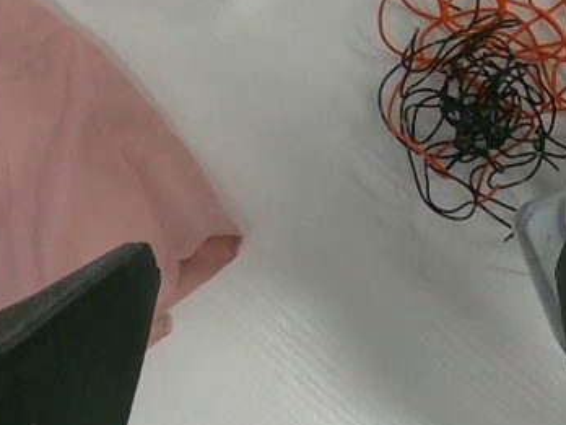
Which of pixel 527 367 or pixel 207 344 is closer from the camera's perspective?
pixel 527 367

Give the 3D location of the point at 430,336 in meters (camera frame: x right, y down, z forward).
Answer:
(0.072, 0.059, 0.338)

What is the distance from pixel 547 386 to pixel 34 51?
0.291 metres

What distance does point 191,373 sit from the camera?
35.5 cm

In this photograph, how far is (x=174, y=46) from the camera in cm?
35.6

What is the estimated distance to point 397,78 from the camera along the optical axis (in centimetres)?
33.9

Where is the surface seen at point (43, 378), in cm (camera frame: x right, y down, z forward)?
(-3.2, 2.2, 10.1)

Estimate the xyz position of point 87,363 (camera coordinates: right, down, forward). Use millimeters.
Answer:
(-30, 24, 116)

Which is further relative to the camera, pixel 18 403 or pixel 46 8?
pixel 46 8

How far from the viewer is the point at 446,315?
336 millimetres

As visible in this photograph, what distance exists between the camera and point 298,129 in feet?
1.138

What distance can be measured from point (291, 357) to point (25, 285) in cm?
12.7

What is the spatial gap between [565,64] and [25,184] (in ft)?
0.870

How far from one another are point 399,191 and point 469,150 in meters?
0.039

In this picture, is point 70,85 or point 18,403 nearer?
point 18,403

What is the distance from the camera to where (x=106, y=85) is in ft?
1.118

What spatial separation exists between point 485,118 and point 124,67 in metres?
0.180

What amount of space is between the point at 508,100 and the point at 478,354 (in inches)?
4.82

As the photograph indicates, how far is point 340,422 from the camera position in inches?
13.55

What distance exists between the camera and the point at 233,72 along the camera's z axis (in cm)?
35.1

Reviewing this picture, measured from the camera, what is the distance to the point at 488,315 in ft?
1.094
